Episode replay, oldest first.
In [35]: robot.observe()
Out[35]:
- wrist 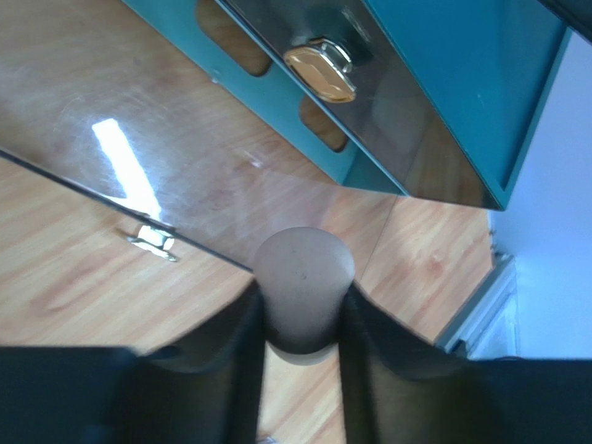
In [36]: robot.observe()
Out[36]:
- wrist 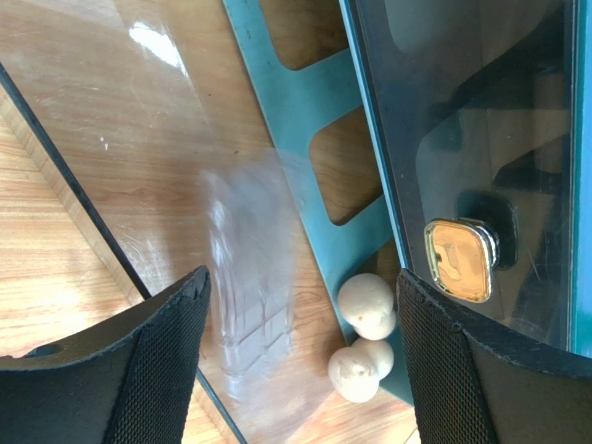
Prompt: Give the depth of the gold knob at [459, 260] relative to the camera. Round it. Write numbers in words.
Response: Sixteen centimetres.

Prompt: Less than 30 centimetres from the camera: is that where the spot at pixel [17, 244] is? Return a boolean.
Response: True

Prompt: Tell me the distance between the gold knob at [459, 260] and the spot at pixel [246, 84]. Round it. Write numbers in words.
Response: Fifteen centimetres.

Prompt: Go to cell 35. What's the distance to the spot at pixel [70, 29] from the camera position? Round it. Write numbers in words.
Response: Twenty-three centimetres.

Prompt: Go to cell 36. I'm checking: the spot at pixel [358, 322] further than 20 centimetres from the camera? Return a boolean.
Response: True

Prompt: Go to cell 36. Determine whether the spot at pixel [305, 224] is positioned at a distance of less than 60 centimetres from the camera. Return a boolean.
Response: True

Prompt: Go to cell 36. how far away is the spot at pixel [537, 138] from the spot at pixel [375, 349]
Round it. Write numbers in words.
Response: Twenty centimetres.

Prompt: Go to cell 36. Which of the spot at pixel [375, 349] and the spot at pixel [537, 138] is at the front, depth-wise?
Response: The spot at pixel [537, 138].

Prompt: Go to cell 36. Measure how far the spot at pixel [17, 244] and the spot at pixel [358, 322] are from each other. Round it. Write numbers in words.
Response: Twenty-one centimetres.

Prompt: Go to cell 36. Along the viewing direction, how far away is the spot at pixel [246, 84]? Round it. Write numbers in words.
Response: Twenty-three centimetres.

